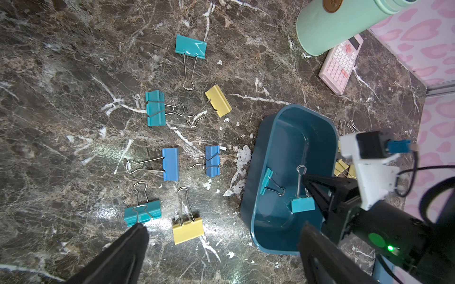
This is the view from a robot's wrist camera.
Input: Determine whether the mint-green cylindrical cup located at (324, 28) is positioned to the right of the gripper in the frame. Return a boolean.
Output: True
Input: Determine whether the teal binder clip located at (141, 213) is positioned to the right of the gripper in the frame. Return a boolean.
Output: False
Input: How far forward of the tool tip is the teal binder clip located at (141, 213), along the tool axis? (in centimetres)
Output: Approximately 10.6 cm
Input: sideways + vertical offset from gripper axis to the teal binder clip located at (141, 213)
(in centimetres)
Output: 12.1 cm to the left / 11.0 cm down
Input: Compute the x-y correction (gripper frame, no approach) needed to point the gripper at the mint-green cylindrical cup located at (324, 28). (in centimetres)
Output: 20.3 cm to the right / 13.3 cm up
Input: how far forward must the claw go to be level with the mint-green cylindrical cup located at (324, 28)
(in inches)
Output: Approximately 12.3 in
